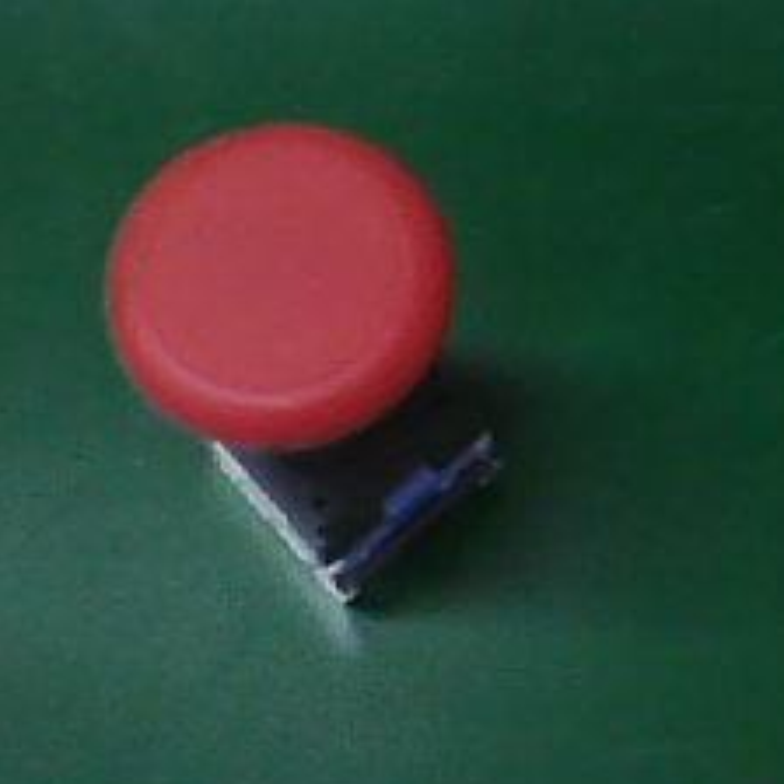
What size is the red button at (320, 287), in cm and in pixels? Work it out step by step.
Actual size ≈ 4.0 cm
Edge pixels: (110, 287), (453, 287)
Apparent size = 453 - 110 = 343 px
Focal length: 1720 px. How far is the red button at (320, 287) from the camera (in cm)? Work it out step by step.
Distance = focal length · actual size / apparent size = 1720 · 4.0 / 343 = 20.1 cm
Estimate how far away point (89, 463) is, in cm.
25.9
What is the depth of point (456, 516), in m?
0.25
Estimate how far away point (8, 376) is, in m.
0.26
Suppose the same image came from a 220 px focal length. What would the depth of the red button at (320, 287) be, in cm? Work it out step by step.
Distance = focal length · actual size / apparent size = 220 · 4.0 / 343 = 2.6 cm
